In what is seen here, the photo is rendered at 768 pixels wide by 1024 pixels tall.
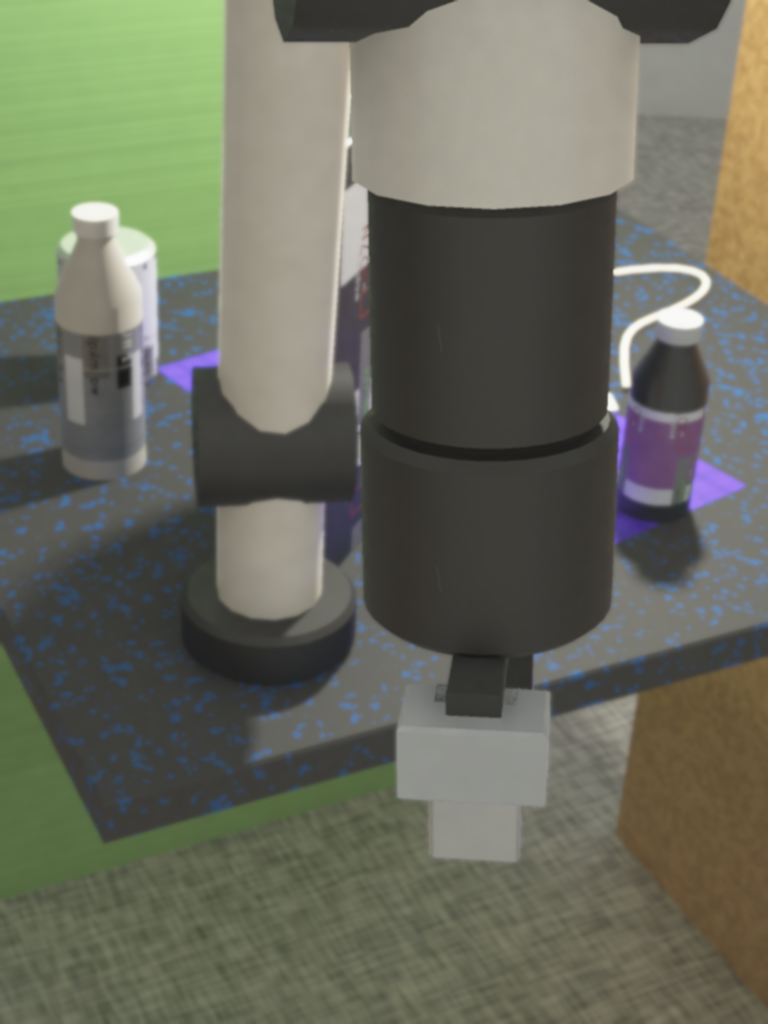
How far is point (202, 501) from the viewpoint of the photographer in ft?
3.235

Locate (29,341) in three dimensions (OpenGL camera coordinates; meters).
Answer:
(-0.287, 0.138, -1.413)

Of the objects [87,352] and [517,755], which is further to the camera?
[87,352]

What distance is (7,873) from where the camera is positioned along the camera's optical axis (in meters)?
2.069

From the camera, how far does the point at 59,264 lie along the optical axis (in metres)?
1.305

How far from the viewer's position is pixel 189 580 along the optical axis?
3.504 feet

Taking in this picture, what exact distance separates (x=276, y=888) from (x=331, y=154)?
1416mm

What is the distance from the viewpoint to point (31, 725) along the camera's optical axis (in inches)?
77.81

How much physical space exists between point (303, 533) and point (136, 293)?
0.261 meters

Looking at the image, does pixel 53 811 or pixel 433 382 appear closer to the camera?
pixel 433 382

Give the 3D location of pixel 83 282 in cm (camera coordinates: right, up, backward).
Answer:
(-20.0, 15.3, -116.2)

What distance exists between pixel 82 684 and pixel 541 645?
26.16 inches

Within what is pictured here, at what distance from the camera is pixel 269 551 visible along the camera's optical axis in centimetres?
101.2

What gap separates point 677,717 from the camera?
204.9cm

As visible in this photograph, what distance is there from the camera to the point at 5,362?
1.379m

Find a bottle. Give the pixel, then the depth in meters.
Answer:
[664,422], 1.178 meters

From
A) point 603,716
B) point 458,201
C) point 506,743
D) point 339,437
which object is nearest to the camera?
point 458,201

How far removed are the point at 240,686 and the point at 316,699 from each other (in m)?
0.047
